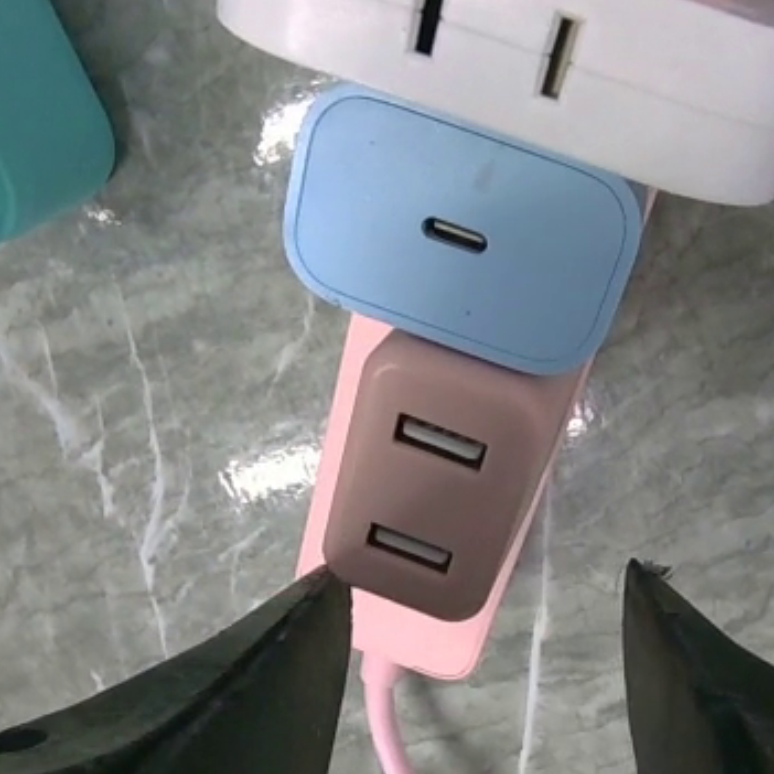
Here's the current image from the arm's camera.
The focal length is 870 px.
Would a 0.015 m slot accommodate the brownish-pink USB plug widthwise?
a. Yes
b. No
b. No
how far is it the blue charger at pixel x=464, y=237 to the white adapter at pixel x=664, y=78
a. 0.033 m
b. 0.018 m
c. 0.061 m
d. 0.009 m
a. 0.033 m
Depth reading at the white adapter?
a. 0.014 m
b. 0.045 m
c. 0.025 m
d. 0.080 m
d. 0.080 m
